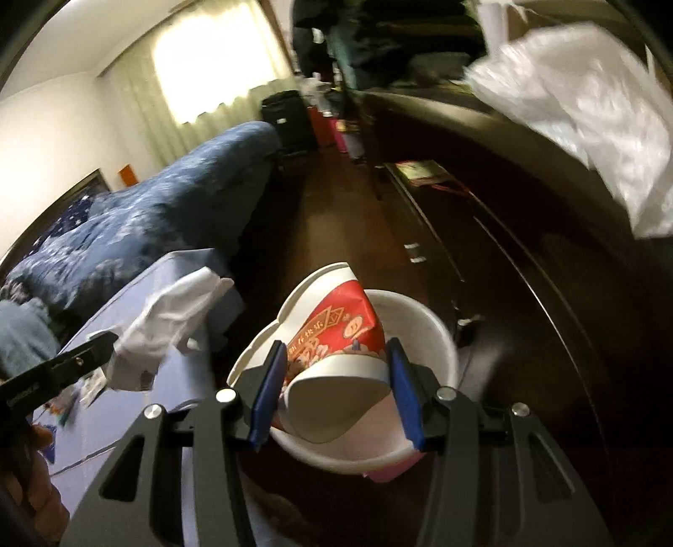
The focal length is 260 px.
> does the spot at pixel (303,265) sit closer to the lens than the spot at pixel (247,399) does
Write 1 for yes and 0 for no.
0
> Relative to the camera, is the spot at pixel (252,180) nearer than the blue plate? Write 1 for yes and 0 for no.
I don't see the blue plate anywhere in the frame.
> Can you see the white trash bin? Write 1 for yes and 0 for no.
1
> How far is the squashed red-and-white paper container from where the picture was taken? Reply in plain English.
Maybe 11.1 cm.
